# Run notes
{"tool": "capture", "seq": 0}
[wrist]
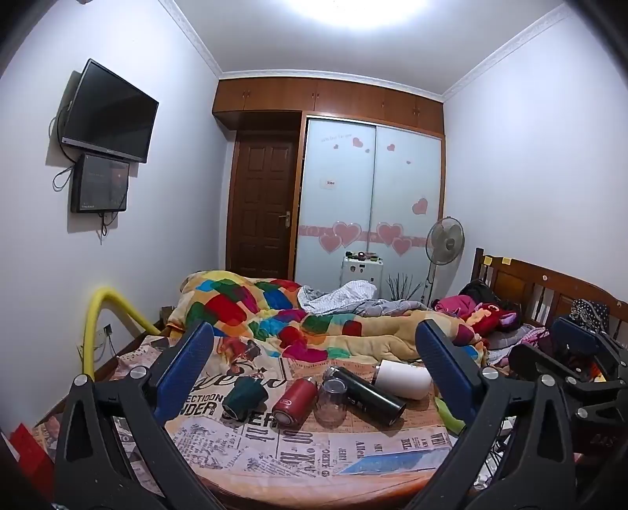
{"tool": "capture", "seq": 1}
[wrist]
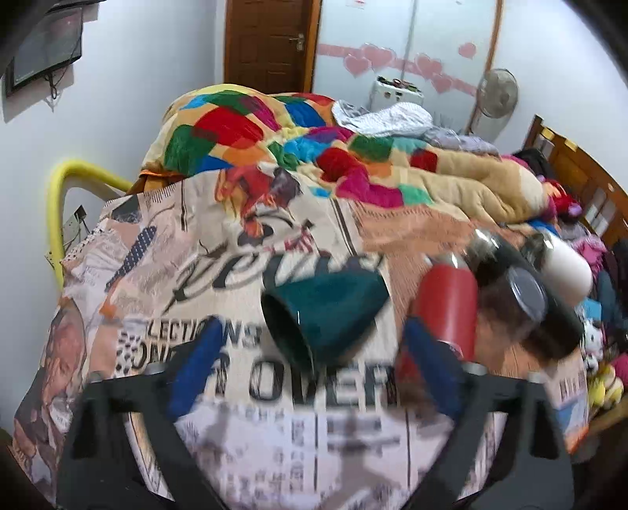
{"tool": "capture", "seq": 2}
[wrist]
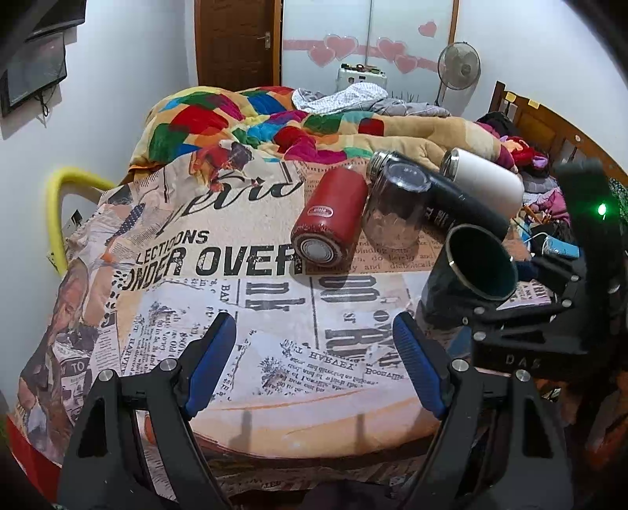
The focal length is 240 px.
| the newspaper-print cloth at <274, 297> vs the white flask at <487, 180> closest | The newspaper-print cloth. |
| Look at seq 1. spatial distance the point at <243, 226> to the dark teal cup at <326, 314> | 26cm. |
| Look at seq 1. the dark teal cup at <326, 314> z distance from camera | 14cm. |
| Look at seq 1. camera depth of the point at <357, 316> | 15cm. |
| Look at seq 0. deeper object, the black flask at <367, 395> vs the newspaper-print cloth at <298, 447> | The black flask. |
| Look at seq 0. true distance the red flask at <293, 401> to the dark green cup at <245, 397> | 10cm. |
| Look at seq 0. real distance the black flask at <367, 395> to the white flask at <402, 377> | 10cm. |
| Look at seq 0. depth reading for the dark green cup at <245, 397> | 41cm. |
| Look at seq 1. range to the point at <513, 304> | 14cm. |
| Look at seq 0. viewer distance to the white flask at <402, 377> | 47cm. |
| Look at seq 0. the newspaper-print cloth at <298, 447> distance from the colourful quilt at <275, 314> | 79cm. |
